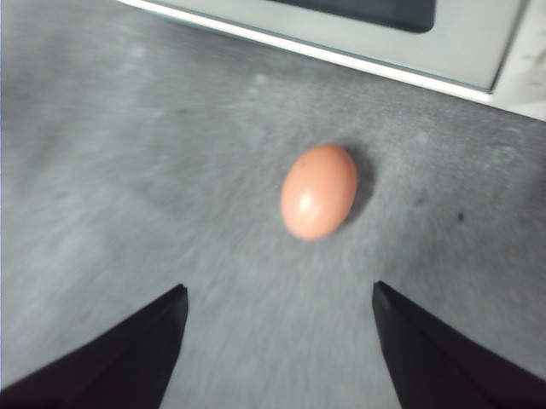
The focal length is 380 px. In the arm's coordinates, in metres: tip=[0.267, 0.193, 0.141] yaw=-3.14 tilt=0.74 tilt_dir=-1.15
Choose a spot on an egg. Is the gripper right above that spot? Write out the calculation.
Egg: pixel (319, 187)
Spot straight below the gripper: (350, 308)
Gap right in the picture ≈ -0.008 m
Gap up in the picture ≈ 0.064 m
Picture right, in the arm's axes = (cos(yaw), sin(yaw)) = (cos(-3.14), sin(-3.14)) = (-1.000, -0.002)
Picture up, in the arm's axes = (-sin(yaw), cos(yaw)) = (0.002, -1.000)
Move = gap right * picture right + gap up * picture up = -0.008 * (-1.000, -0.002) + 0.064 * (0.002, -1.000) = (0.008, -0.064) m
Goal = tip + move = (0.267, 0.193) + (0.008, -0.064) = (0.275, 0.129) m
Length of the move = sqrt(0.008^2 + (-0.064)^2) = 0.064 m
Lined up (within 0.02 m)? 0.064 >= 0.02, so no
